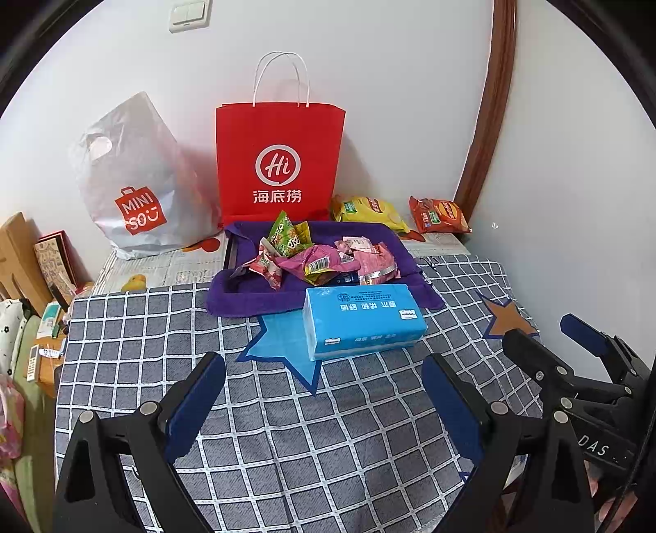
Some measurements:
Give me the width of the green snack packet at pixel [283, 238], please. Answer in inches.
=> 2.0 in.
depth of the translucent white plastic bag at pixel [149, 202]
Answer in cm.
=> 35.6 cm.
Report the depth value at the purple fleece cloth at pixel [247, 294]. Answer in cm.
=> 34.3 cm.
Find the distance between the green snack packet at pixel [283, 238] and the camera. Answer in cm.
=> 40.7 cm.
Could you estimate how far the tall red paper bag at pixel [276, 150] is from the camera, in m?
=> 0.405 m.
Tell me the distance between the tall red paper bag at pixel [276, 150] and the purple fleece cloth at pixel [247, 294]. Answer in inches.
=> 10.4 in.
